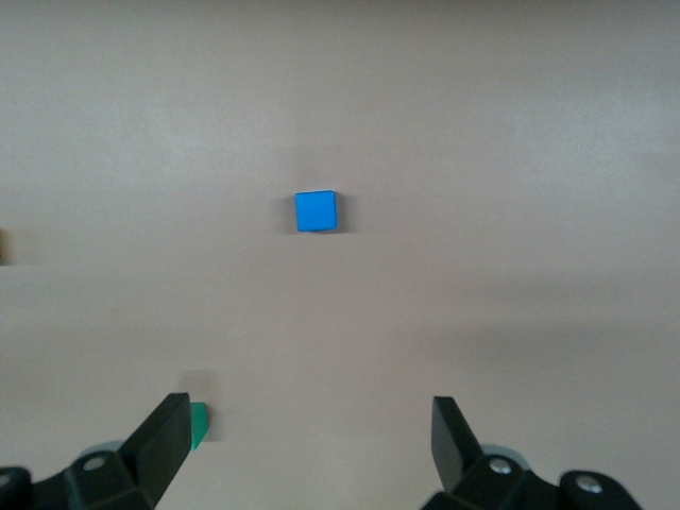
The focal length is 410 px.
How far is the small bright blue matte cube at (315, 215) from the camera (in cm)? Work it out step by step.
Real size ≈ 5.0 cm
Edges: (314, 192), (317, 231)
Size in pixels = √((317 − 314)² + (231 − 192)²) = 39 px
Distance from the camera = focal length × real size ÷ size in pixels = 410 × 5.0 ÷ 39 = 52.6 cm
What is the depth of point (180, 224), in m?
0.581
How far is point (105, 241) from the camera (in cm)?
58.9
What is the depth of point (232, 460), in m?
0.635
